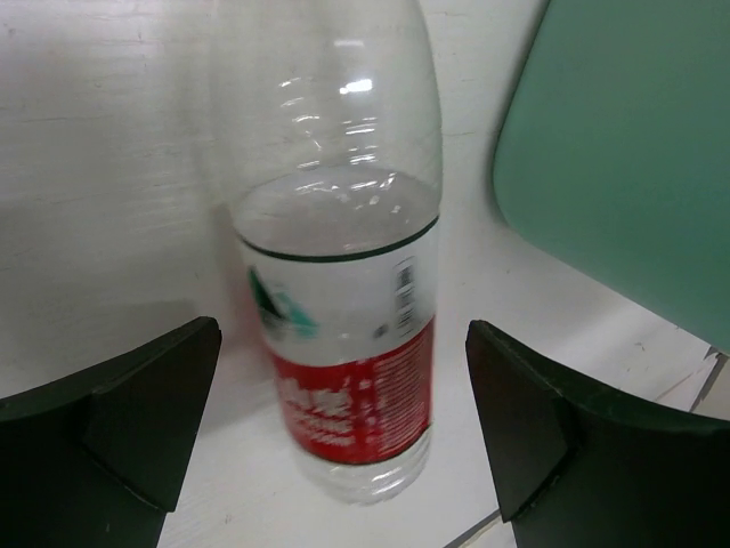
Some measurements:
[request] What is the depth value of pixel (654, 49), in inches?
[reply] 5.8 inches
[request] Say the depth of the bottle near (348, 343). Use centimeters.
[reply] 12.5 centimeters
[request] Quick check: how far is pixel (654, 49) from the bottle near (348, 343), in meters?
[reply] 0.140 meters
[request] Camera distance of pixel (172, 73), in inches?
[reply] 4.9 inches
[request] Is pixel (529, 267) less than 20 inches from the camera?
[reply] yes
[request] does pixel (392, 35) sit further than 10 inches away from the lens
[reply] no
